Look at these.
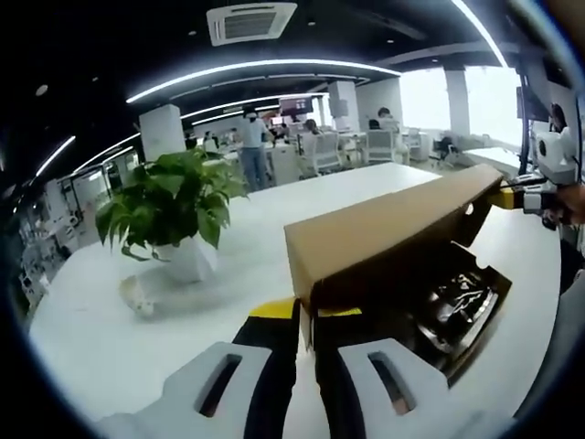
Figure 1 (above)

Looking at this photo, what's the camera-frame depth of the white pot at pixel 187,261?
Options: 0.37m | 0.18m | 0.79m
0.37m
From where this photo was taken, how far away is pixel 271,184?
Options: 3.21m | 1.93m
3.21m
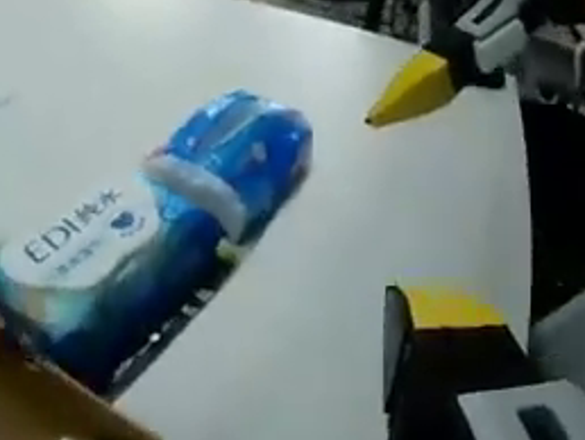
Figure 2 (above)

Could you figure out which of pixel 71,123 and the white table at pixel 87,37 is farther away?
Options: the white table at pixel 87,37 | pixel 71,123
the white table at pixel 87,37
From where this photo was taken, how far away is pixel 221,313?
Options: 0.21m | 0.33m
0.33m
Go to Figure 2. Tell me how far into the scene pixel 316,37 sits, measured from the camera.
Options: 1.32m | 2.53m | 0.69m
0.69m
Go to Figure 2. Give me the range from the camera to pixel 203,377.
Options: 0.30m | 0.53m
0.30m
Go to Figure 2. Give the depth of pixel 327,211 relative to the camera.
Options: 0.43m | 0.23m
0.43m
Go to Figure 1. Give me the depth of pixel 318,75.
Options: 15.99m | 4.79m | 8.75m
4.79m
